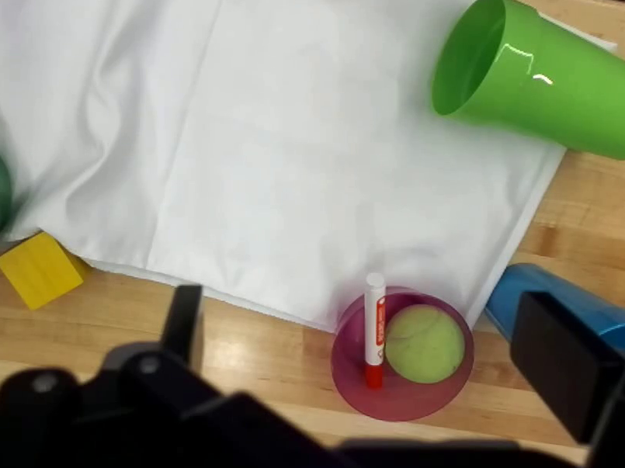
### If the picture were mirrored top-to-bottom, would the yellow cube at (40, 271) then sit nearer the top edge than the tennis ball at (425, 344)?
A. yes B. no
B.

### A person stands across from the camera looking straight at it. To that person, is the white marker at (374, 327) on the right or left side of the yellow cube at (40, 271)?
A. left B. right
A.

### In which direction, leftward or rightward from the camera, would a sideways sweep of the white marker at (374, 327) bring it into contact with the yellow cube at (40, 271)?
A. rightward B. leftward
B.

